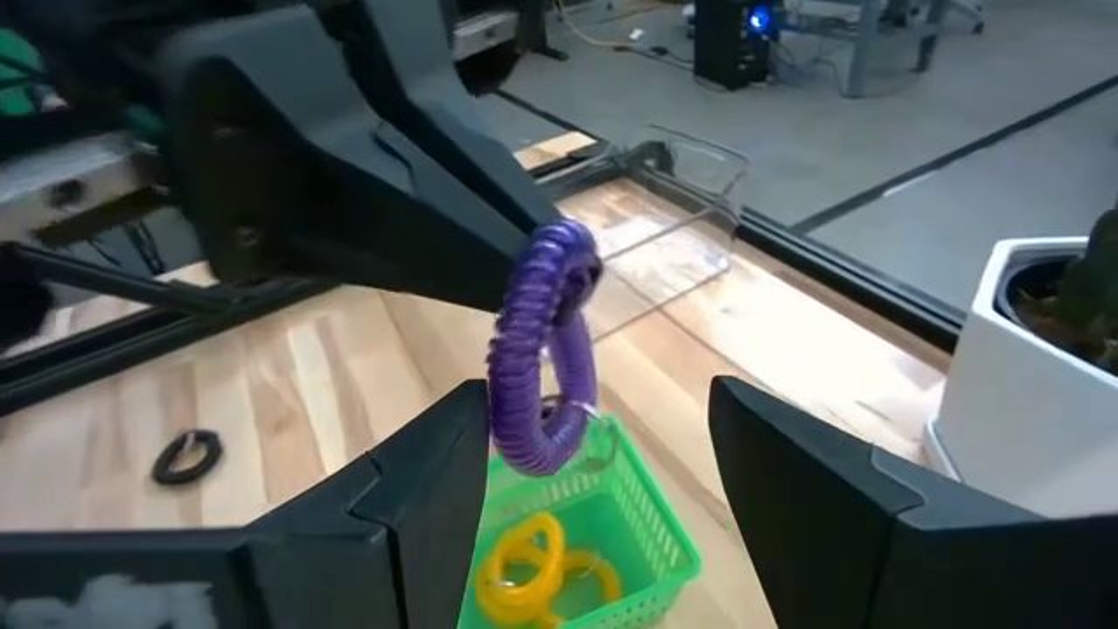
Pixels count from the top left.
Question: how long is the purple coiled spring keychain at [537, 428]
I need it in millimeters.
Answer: 48 millimetres.

